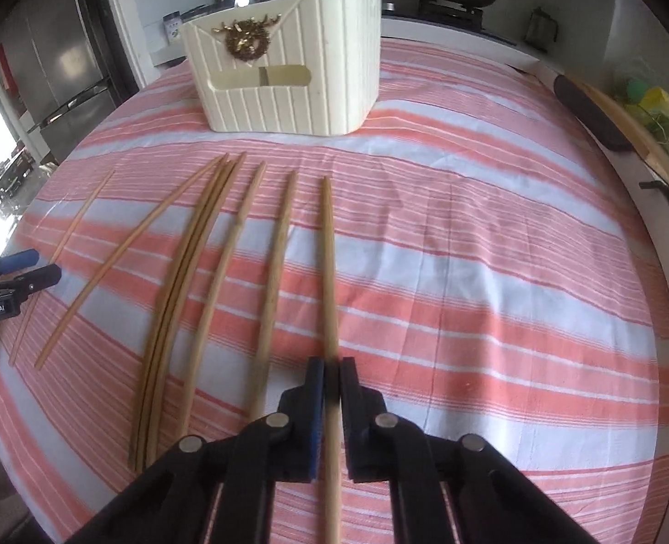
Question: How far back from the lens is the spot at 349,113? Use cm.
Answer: Around 20 cm.

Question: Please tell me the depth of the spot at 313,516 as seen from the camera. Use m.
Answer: Close to 0.08 m.

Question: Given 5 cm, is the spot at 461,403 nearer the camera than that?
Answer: no

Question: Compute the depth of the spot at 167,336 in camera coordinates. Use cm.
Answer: Maybe 13 cm.

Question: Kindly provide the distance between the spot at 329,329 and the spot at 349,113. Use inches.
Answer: It comes to 7 in.

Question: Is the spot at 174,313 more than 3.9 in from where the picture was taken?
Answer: yes

